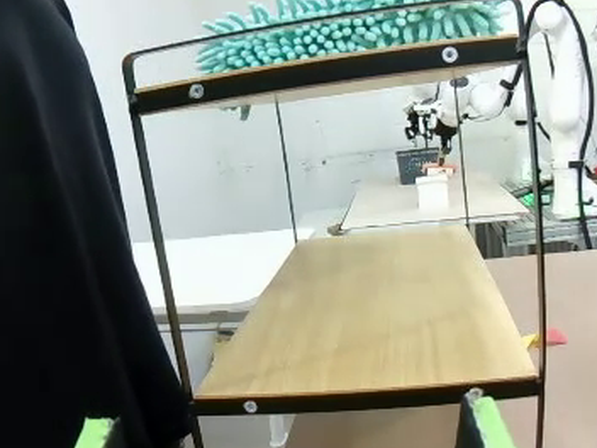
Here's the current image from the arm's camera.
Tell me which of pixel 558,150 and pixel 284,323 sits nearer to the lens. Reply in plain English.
Out of pixel 558,150 and pixel 284,323, closest to the camera is pixel 284,323.
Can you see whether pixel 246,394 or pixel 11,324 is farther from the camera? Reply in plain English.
Of the pair pixel 246,394 and pixel 11,324, the one farther out is pixel 11,324.
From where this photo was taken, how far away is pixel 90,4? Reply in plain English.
Pixel 90,4 lies at roughly 2.113 meters from the camera.
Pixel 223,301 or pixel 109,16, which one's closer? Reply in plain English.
Looking at pixel 109,16 and pixel 223,301, what sits nearer the lens is pixel 223,301.
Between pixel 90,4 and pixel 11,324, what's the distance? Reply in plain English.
A straight line from pixel 90,4 to pixel 11,324 would be 1.969 meters long.
